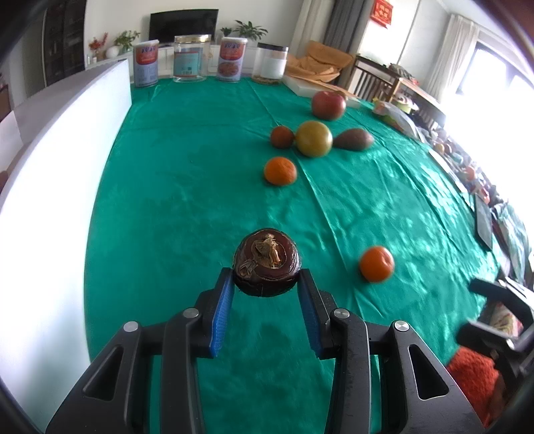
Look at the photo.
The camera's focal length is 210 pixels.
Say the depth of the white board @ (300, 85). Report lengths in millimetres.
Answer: 433
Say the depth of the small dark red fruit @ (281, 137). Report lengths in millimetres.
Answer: 249
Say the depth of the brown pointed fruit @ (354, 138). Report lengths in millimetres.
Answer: 288
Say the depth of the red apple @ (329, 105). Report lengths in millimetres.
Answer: 333
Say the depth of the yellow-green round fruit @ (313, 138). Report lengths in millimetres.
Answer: 238
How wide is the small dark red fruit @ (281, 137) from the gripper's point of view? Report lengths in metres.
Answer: 0.032
